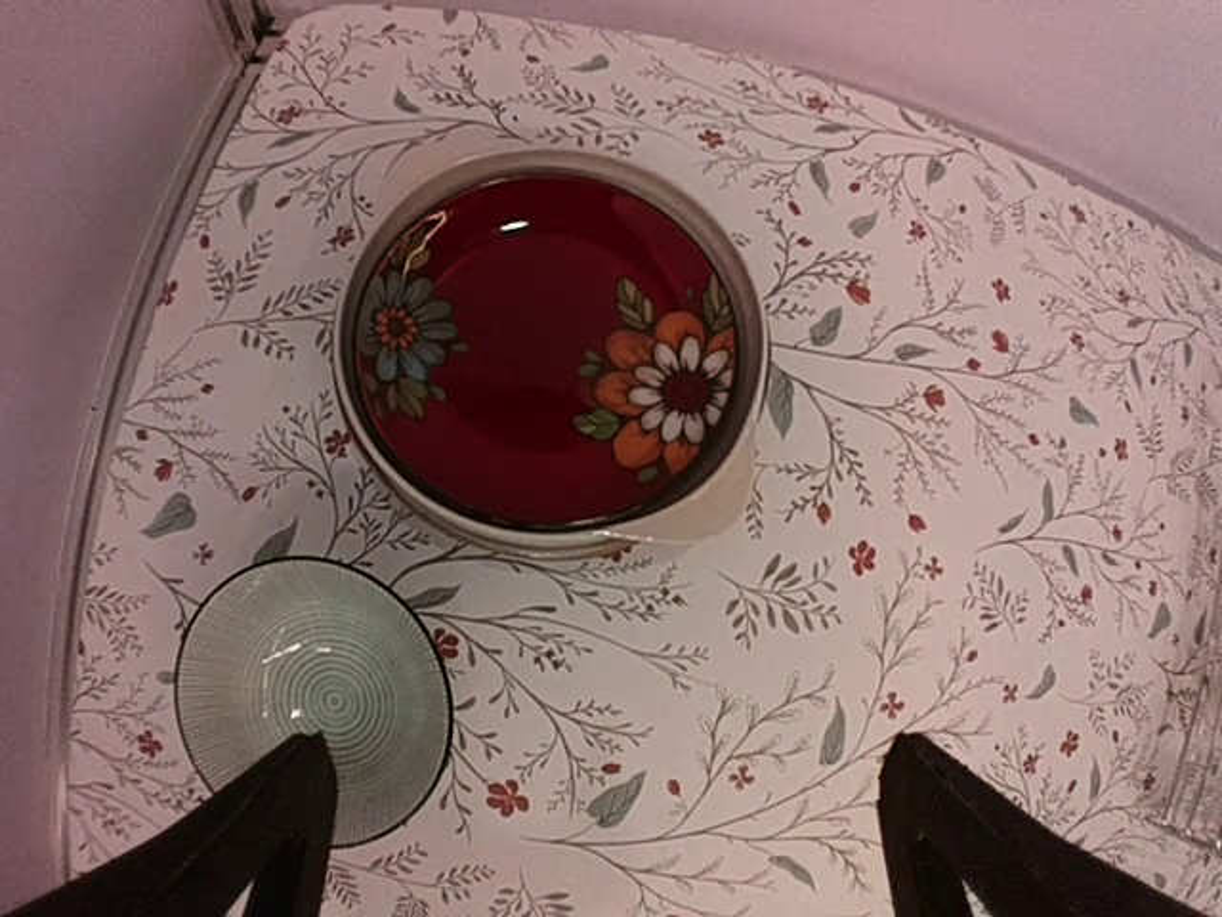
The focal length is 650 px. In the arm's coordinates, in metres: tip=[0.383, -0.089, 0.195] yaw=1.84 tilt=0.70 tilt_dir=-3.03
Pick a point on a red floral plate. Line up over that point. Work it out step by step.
Red floral plate: pixel (554, 354)
Where the gripper would land: (550, 670)
Gap right in the picture ≈ -0.001 m
Gap up in the picture ≈ 0.130 m
Picture right, in the arm's axes = (cos(yaw), sin(yaw)) = (cos(1.84), sin(1.84)) = (-0.266, 0.964)
Picture up, in the arm's axes = (-sin(yaw), cos(yaw)) = (-0.964, -0.266)
Move = gap right × picture right + gap up × picture up = -0.001 × (-0.266, 0.964) + 0.130 × (-0.964, -0.266) = (-0.125, -0.036) m
Goal = tip + move = (0.383, -0.089) + (-0.125, -0.036) = (0.258, -0.125) m
Distance to move = √((-0.125)² + (-0.036)²) = 0.130 m
Already lined up (within 0.02 m)? 0.130 ≥ 0.02, so no
